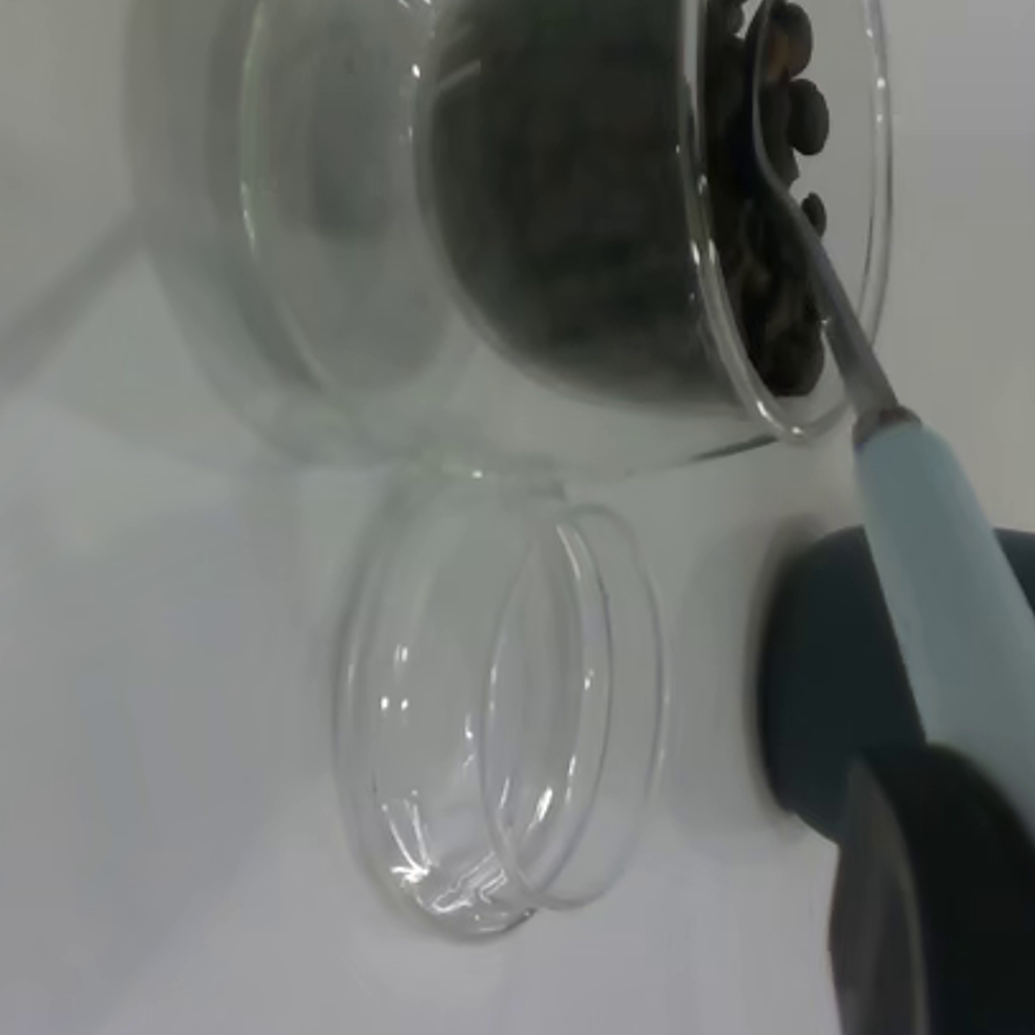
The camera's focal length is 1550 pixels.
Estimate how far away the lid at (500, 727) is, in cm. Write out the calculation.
True size ≈ 8.9 cm
Endpoints: (489, 930), (515, 486)
Apparent size = √((515 − 489)² + (930 − 486)²) = 445 px
Depth = focal length × true size / apparent size = 1550 × 8.9 / 445 = 31.0 cm
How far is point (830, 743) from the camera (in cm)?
41.2
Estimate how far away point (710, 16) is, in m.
0.20
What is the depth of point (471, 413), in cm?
30.2
